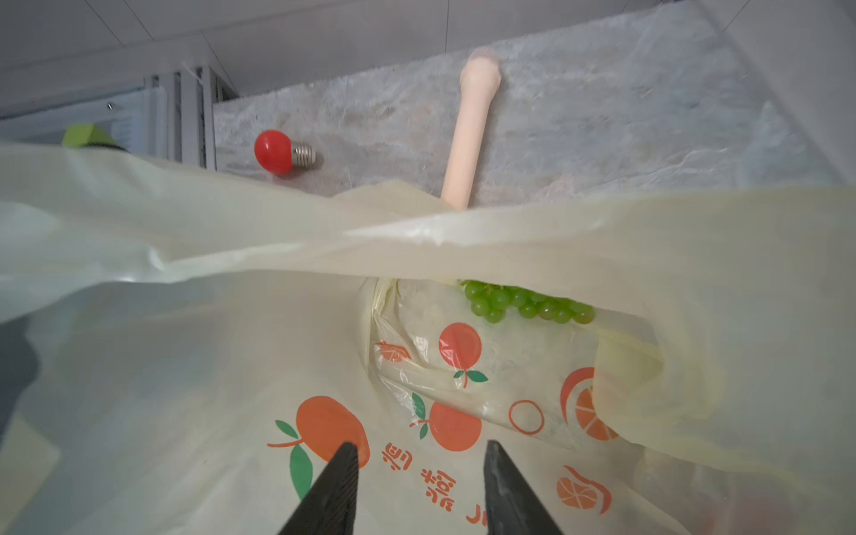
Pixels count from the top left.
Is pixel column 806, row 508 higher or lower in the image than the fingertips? Pixel column 806, row 508 is lower in the image.
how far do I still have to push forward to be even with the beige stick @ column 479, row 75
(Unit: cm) 35.5 centimetres ahead.
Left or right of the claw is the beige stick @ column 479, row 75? Looks like right.
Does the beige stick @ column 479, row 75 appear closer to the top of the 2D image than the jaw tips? Yes.
